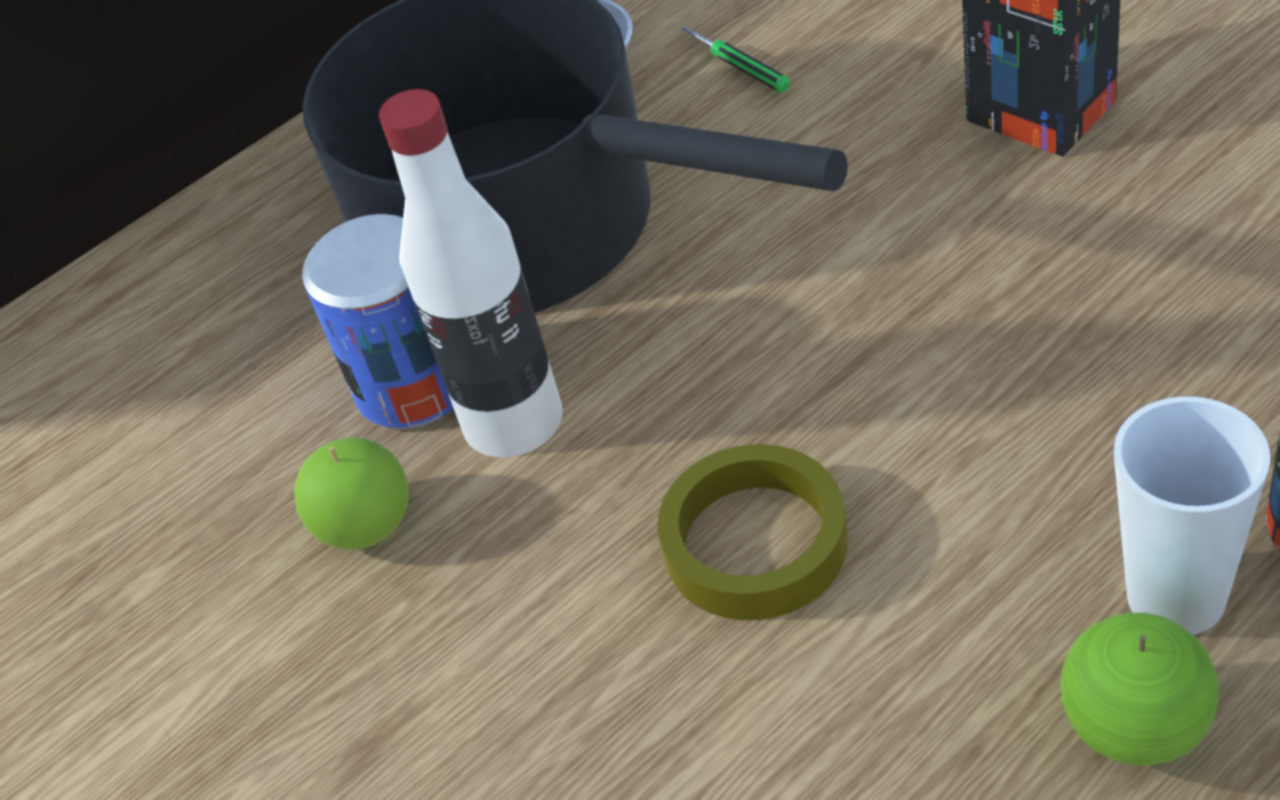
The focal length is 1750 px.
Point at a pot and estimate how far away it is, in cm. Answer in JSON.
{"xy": [516, 112], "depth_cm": 120.1}
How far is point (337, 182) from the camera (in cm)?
104.2
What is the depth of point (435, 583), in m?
0.952
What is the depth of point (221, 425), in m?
1.060
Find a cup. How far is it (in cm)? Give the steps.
Location: (1186, 470)
Edge pixels: (1117, 490), (1248, 531)
Apparent size = sqrt((1248 - 1117)**2 + (531 - 490)**2) = 137 px
Actual size ~ 6.1 cm
Distance from the camera = focal length * actual size / apparent size = 1750 * 6.1 / 137 = 77.9 cm
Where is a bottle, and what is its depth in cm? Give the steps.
Location: (469, 289)
Edge pixels: (411, 291), (516, 253)
Apparent size = sqrt((516 - 411)**2 + (291 - 253)**2) = 112 px
Actual size ~ 5.8 cm
Distance from the camera = focal length * actual size / apparent size = 1750 * 5.8 / 112 = 90.6 cm
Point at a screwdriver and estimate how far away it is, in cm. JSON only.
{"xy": [745, 63], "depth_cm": 119.2}
